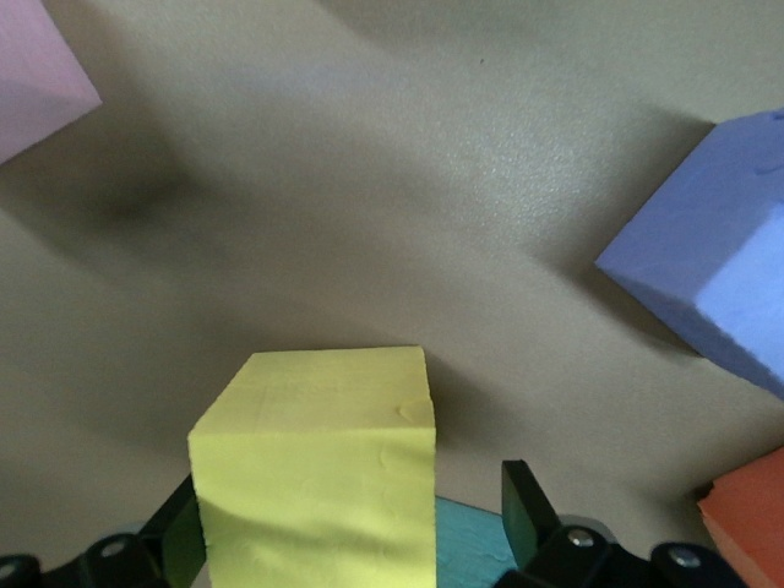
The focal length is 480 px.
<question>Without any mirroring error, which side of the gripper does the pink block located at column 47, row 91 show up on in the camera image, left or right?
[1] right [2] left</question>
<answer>[2] left</answer>
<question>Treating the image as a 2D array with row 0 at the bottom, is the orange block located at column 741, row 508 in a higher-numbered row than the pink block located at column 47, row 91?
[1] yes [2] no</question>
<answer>[2] no</answer>
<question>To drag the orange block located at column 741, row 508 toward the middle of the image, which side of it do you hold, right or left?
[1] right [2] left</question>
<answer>[2] left</answer>
